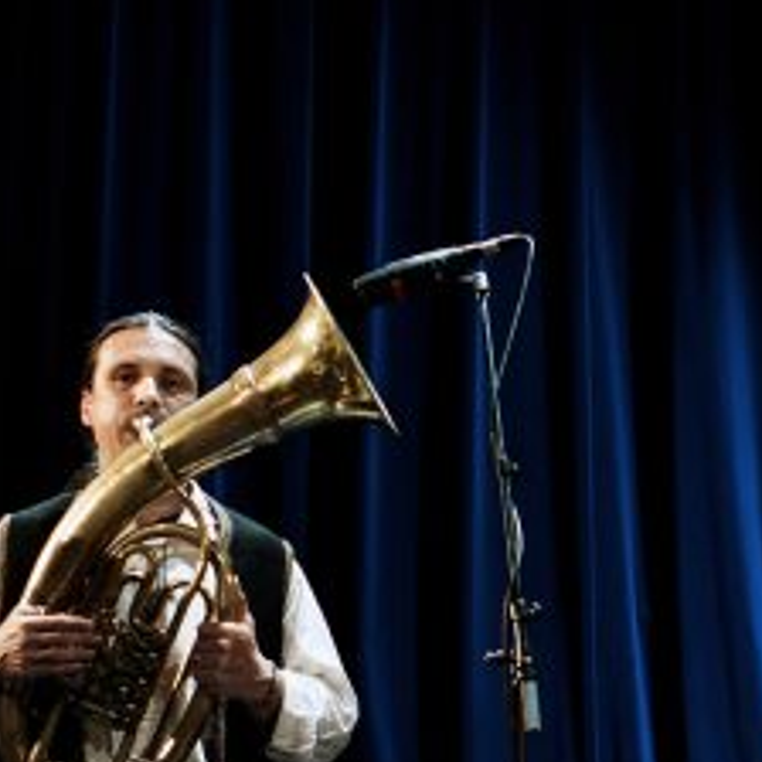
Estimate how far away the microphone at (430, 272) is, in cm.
401.6
